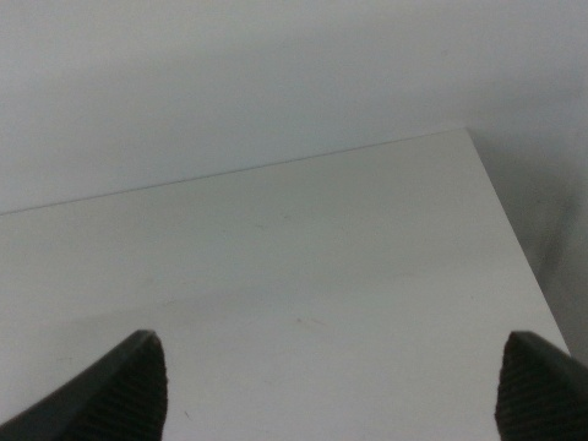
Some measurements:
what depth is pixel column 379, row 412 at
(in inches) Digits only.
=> 18.8
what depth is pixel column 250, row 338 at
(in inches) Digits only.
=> 21.1
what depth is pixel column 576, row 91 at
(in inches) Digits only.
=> 25.1
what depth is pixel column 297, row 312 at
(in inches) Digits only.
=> 21.5
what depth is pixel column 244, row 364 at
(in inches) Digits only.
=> 20.6
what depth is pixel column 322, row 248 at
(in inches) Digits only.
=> 23.2
